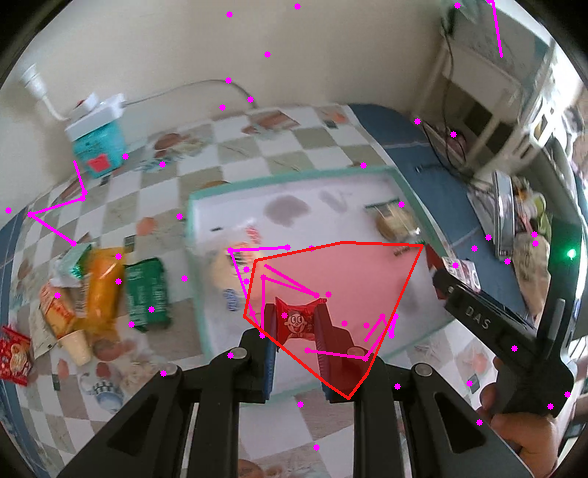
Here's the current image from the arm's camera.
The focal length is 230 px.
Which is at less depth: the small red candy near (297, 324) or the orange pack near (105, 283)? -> small red candy
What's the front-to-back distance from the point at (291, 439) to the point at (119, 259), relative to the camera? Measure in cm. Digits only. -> 3.8
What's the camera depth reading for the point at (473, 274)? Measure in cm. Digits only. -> 17.7
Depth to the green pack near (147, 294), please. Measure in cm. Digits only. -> 19.0
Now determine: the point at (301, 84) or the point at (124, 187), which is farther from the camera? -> point at (301, 84)
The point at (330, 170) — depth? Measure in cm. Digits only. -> 28.2
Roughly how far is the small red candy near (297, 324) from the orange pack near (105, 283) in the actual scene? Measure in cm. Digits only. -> 21.5
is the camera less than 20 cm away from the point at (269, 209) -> no
